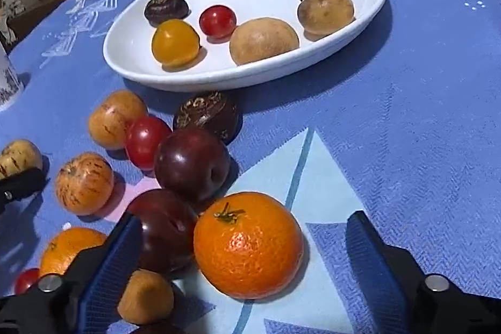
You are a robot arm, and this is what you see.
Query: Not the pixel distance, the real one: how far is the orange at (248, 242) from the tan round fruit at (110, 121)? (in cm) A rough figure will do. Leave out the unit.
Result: 13
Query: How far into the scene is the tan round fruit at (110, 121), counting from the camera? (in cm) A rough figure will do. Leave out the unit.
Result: 20
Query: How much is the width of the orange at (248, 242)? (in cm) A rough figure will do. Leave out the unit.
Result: 4
